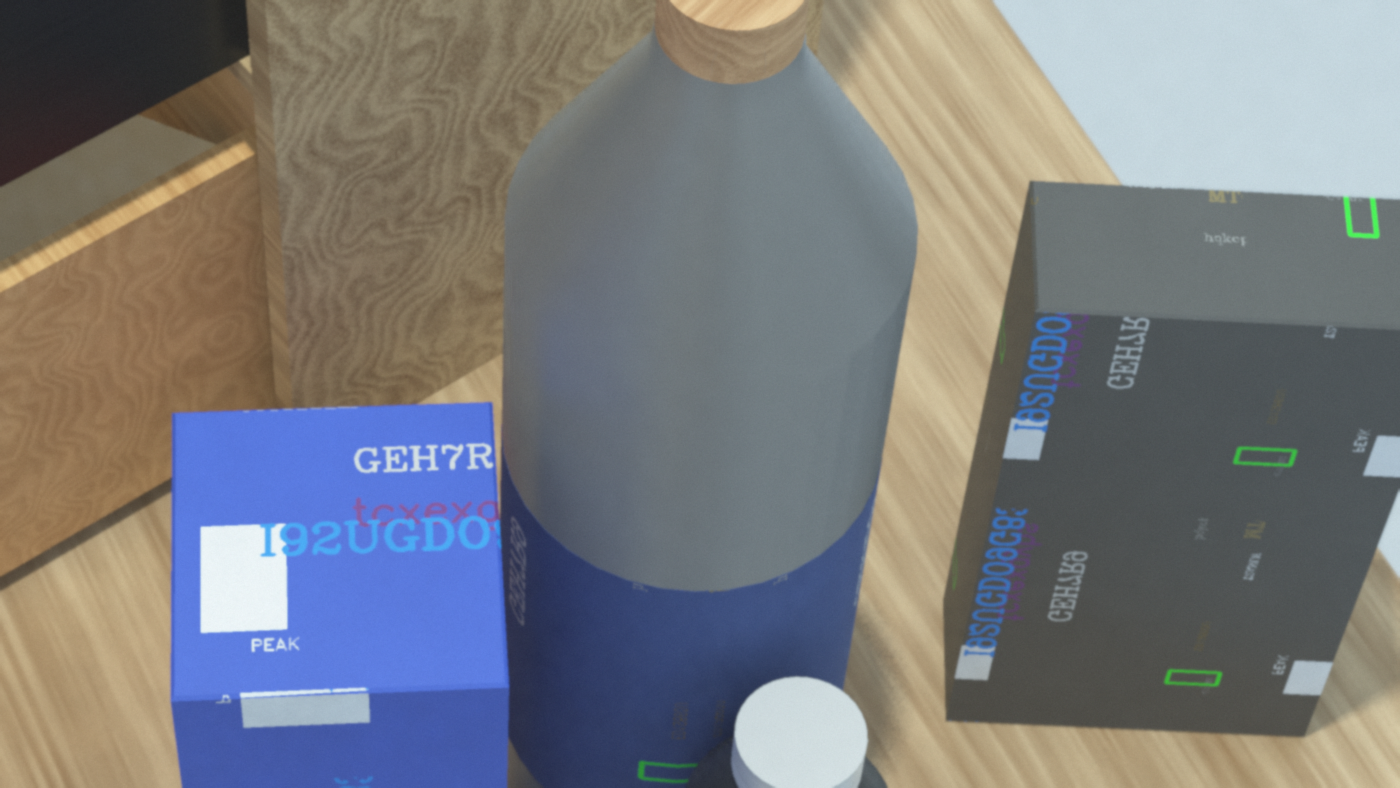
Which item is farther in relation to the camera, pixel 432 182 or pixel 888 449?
pixel 888 449

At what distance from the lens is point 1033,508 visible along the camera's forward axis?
872 mm

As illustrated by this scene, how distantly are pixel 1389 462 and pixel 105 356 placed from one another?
32.6 cm

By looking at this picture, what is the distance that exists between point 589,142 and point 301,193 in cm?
18.7

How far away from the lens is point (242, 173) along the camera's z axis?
901mm

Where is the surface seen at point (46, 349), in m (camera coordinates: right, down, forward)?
(-0.165, -0.011, 0.898)

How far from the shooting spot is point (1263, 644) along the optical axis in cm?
92.2

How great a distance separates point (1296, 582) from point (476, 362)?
9.85 inches

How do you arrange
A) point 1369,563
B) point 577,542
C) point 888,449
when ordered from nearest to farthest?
point 577,542 < point 1369,563 < point 888,449

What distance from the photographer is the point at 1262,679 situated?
3.071ft

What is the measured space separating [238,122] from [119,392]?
0.111 meters

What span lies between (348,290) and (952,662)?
0.188 m

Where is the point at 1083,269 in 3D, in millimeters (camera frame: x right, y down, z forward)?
(88, -28, 814)

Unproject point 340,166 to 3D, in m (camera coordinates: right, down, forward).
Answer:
(-0.091, -0.058, 0.900)

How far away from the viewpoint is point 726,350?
0.727m

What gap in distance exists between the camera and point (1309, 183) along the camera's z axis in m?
2.069

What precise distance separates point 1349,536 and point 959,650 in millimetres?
110

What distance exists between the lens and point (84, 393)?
0.923m

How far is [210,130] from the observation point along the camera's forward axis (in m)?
1.034

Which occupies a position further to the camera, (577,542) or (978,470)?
(978,470)

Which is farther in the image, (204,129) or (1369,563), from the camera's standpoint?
(204,129)

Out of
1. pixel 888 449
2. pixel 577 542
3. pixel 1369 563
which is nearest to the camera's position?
pixel 577 542

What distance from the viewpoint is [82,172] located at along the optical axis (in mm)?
1006
